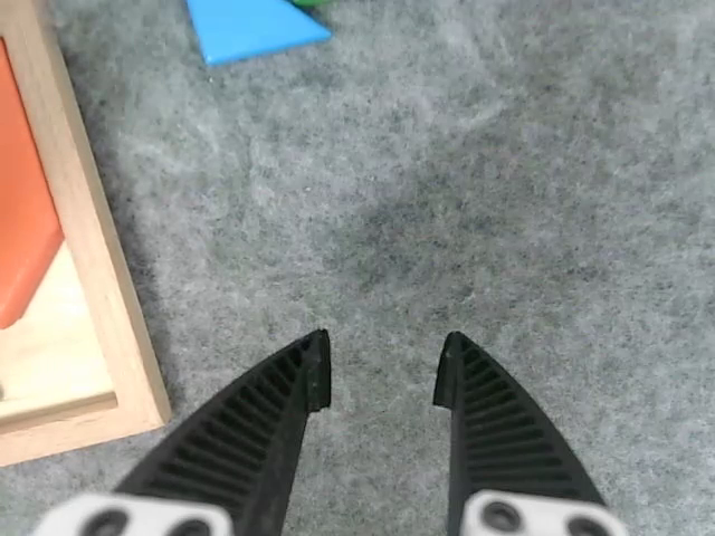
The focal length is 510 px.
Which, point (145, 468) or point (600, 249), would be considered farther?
point (600, 249)

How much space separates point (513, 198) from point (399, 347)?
0.057 meters

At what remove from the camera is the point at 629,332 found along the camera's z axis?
0.523ft

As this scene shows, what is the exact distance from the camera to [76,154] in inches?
5.44

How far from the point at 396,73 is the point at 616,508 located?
0.512 feet

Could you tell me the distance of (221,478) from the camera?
83 mm

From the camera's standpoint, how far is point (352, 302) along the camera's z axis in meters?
0.155

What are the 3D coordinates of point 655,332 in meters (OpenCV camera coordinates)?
(0.095, 0.022, 0.160)

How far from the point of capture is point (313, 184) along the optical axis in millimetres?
149

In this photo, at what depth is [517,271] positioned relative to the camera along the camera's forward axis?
15.5cm

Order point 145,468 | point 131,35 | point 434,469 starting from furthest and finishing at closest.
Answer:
point 434,469
point 131,35
point 145,468

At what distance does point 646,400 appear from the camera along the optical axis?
0.163 m

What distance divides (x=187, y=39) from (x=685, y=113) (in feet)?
0.479

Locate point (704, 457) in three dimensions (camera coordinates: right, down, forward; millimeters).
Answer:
(116, 64, 167)

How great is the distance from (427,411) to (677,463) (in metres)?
0.085

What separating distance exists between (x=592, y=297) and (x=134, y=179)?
5.59 inches

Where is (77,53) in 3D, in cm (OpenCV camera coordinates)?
(-7.7, -5.8, 14.2)

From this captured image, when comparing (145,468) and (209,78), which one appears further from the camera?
(209,78)

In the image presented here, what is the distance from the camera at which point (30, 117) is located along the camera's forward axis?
0.446ft

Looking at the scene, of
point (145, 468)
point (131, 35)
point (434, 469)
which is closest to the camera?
point (145, 468)

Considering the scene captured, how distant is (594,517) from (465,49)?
0.121 meters

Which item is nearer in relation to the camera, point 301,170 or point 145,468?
point 145,468

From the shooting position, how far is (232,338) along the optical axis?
0.508ft
